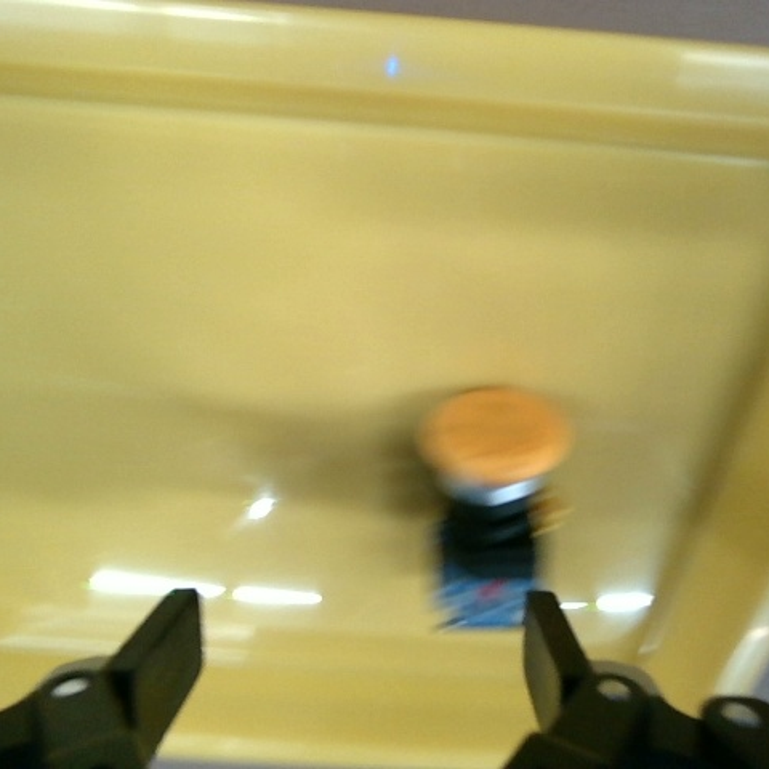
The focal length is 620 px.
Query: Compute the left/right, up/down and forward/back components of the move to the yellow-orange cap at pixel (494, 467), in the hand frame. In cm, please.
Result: Right by 3.5 cm, up by 3.5 cm and forward by 1.9 cm
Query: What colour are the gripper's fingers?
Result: The gripper's fingers are black.
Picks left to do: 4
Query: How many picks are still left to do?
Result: There are 4 picks left to do.
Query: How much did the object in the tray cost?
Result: Can't tell from the photo.
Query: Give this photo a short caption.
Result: Blurry round-topped object in a glossy tray
